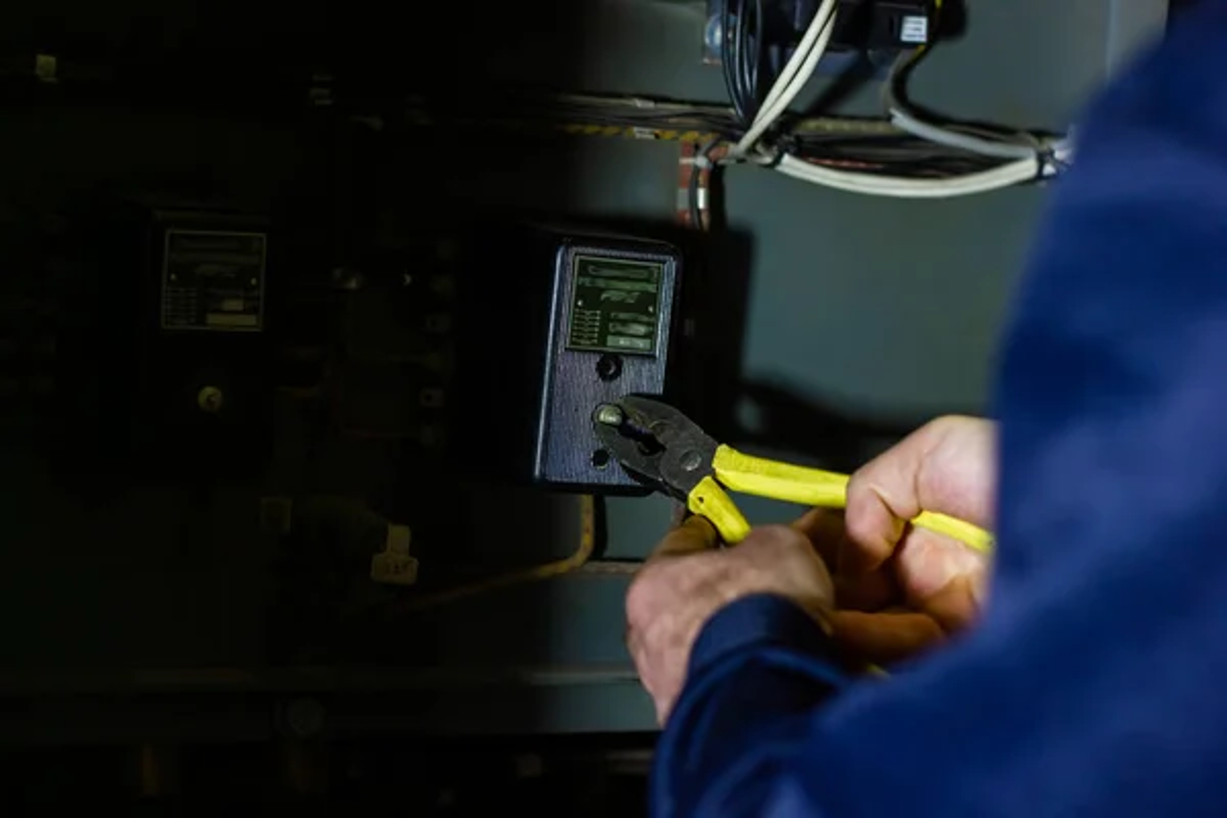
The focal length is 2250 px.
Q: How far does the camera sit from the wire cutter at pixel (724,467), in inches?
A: Depth: 40.6 inches.
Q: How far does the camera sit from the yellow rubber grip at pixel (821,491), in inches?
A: Depth: 40.0 inches.
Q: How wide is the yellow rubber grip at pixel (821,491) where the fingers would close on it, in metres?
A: Approximately 0.015 metres.
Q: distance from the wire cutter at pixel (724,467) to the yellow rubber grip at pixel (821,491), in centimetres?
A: About 4.7 centimetres, straight-line.
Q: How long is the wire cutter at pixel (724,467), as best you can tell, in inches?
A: Maybe 7.5 inches.
